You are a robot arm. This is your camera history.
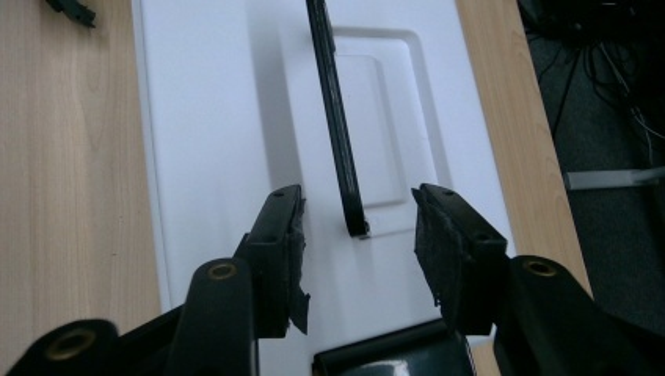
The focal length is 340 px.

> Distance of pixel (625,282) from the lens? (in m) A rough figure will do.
1.3
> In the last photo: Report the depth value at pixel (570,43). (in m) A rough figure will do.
1.4
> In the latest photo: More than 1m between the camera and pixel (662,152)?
Yes.
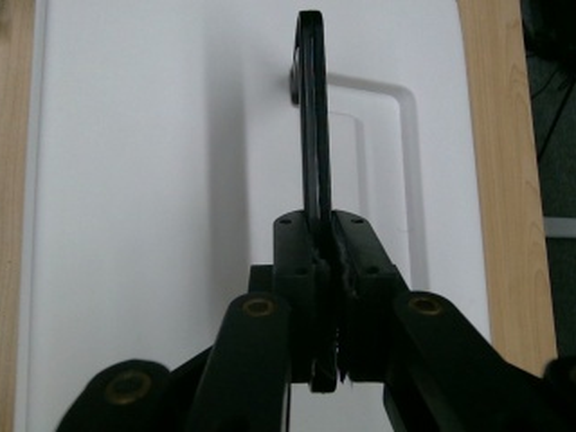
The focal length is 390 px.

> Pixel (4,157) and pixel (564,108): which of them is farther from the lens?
pixel (564,108)
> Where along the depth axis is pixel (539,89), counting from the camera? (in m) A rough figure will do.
1.3
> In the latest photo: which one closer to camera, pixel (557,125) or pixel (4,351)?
pixel (4,351)
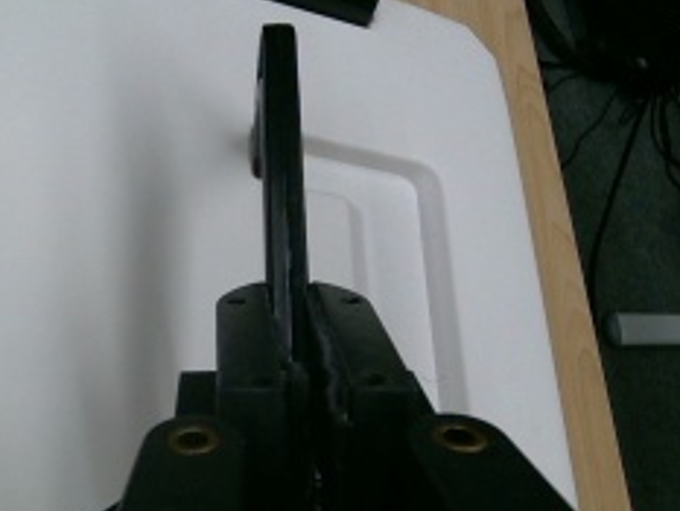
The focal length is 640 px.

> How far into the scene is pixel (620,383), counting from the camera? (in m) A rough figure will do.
1.4
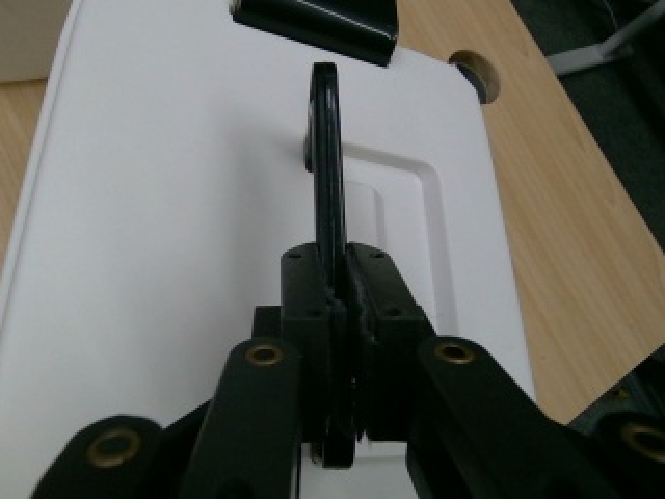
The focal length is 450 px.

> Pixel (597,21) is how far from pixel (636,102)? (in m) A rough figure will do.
0.3
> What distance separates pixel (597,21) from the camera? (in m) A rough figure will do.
1.5
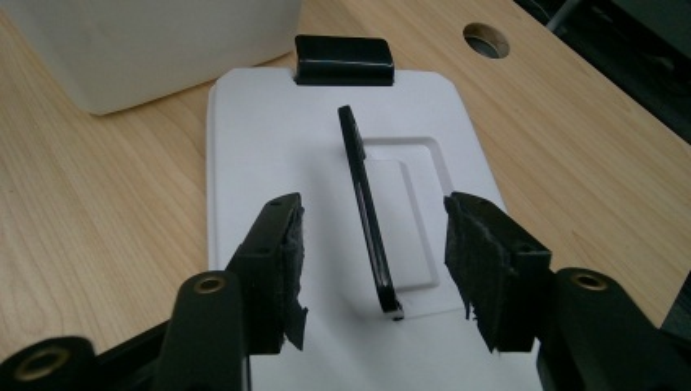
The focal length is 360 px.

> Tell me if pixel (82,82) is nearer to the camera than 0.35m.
Yes.
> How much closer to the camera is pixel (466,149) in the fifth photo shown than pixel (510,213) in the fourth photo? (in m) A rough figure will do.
0.1
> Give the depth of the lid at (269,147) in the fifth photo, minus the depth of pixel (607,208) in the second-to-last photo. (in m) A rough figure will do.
-0.2
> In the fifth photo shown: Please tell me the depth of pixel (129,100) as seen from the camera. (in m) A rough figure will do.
0.2
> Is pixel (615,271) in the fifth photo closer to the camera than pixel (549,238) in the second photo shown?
Yes.
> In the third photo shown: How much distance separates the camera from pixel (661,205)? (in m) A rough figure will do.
1.6
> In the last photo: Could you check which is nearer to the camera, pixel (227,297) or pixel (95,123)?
pixel (227,297)
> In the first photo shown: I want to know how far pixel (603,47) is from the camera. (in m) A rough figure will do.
1.5
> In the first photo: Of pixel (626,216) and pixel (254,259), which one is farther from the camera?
pixel (626,216)
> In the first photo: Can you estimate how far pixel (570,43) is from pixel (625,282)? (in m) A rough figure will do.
1.0
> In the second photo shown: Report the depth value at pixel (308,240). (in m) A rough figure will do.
0.1
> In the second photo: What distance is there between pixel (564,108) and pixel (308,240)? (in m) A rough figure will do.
1.7
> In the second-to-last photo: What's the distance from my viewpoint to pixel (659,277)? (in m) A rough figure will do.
0.4
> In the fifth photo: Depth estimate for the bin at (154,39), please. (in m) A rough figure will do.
0.2
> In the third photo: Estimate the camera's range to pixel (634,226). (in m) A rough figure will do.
1.6
